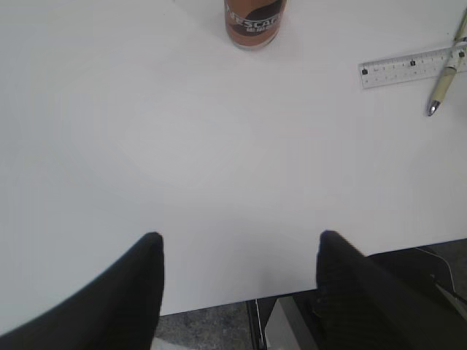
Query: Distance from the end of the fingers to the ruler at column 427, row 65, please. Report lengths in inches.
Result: 14.3 in
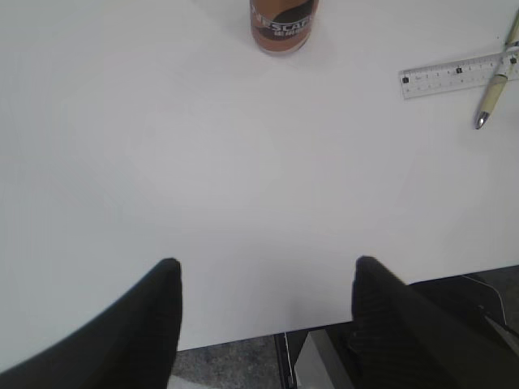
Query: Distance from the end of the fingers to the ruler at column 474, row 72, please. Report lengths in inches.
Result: 14.3 in
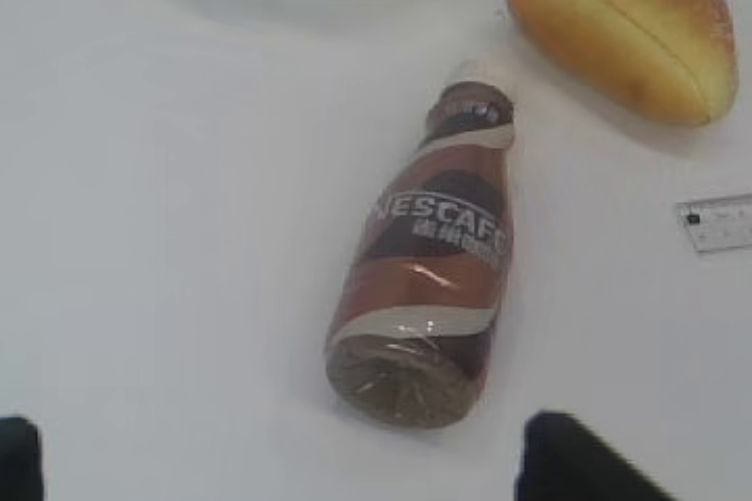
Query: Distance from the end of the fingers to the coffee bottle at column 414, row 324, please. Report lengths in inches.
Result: 9.2 in
